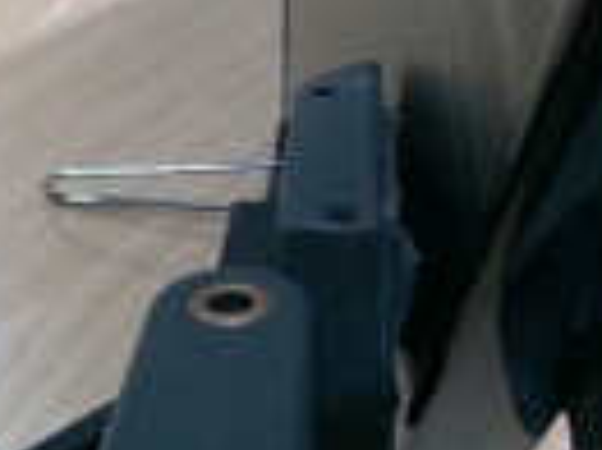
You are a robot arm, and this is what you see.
From where this photo was taken, how far away is the spot at <195, 410> (mm)? Answer: 66 millimeters.
How far off is the spot at <475, 305> from whoever took this picture (mm)? Answer: 81 millimeters.
Which is the more faraway one, the spot at <34, 121> or the spot at <379, 355>? Answer: The spot at <34, 121>.
Does the spot at <507, 309> fall at a range of less than 100 millimeters from the camera? Answer: Yes.
Which has more distance from the camera: the spot at <48, 282> or the spot at <365, 309>? Answer: The spot at <48, 282>.
Determine the distance from the spot at <365, 309> to the spot at <507, 309>. Answer in mm. Answer: 12 millimeters.
How far is the spot at <34, 121> away from the spot at <195, 410> (mm)? Answer: 265 millimeters.
